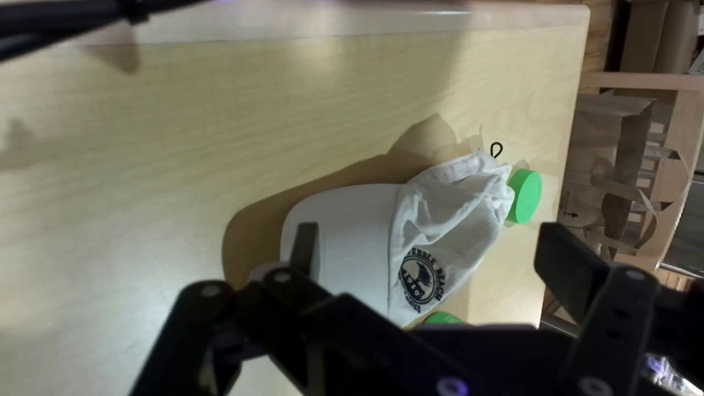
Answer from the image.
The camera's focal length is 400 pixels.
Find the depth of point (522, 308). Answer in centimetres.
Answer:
64.7
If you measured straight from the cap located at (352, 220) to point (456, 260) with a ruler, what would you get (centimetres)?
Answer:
9.7
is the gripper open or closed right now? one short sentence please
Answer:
the gripper is open.
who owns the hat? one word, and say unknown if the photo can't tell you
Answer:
unknown
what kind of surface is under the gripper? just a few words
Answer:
a light wood-look tabletop
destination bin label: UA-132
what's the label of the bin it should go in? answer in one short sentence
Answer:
it should go in the bin labelled UA-132.
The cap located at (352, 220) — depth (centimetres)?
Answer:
26.8
